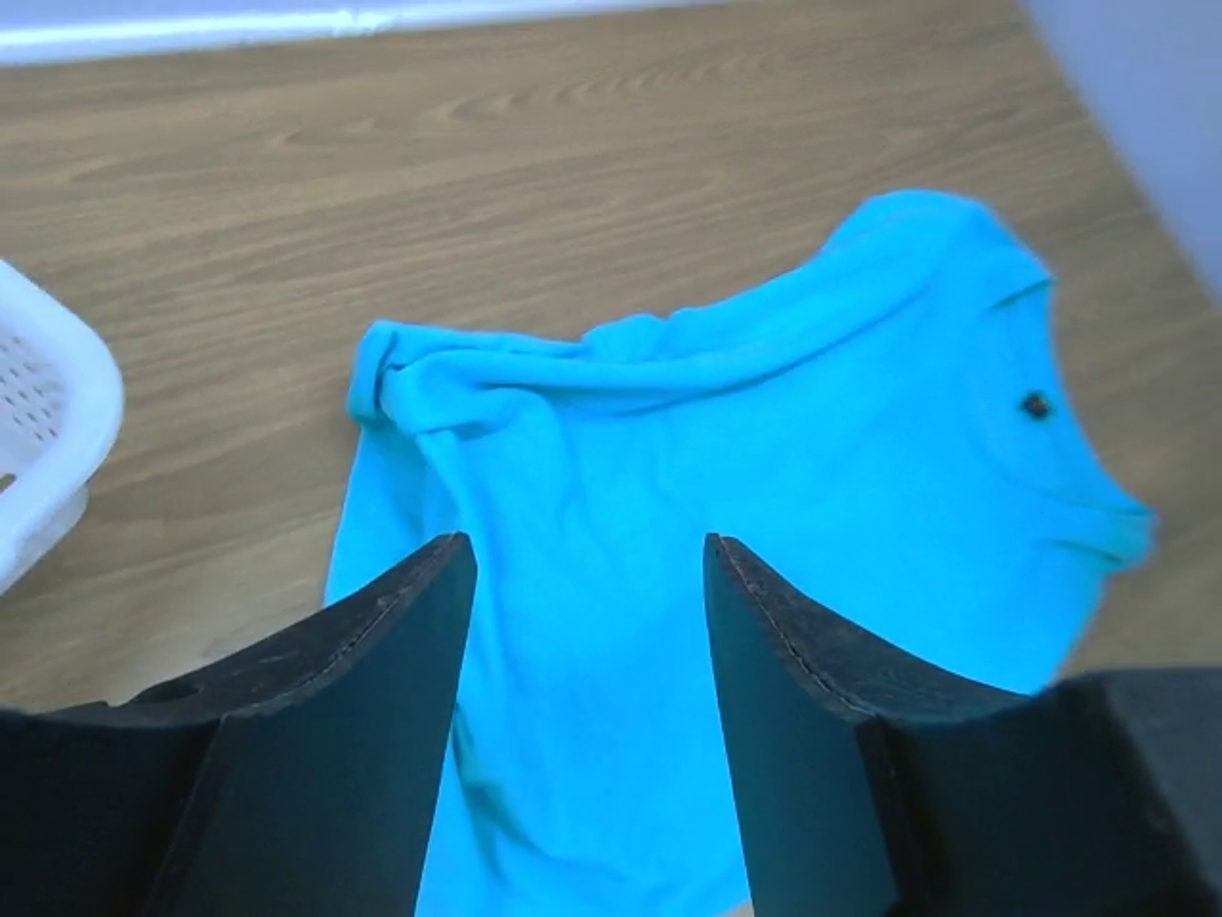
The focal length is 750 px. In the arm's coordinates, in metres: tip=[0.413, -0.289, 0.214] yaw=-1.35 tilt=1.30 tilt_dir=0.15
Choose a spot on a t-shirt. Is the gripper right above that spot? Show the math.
T-shirt: at (860, 419)
Where the gripper would land: (495, 663)
Offset right in the picture ≈ 0.196 m
Offset up in the picture ≈ 0.144 m
Picture right, in the arm's axes = (cos(yaw), sin(yaw)) = (cos(-1.35), sin(-1.35)) = (0.219, -0.976)
Picture up, in the arm's axes = (-sin(yaw), cos(yaw)) = (0.976, 0.219)
Move = offset right · picture right + offset up · picture up = 0.196 · (0.219, -0.976) + 0.144 · (0.976, 0.219) = (0.183, -0.160) m
New position = tip + move = (0.413, -0.289) + (0.183, -0.160) = (0.596, -0.449) m
Distance to move = √(0.183² + (-0.160)²) = 0.243 m
Lined up (within 0.02 m)? 0.243 ≥ 0.02, so no
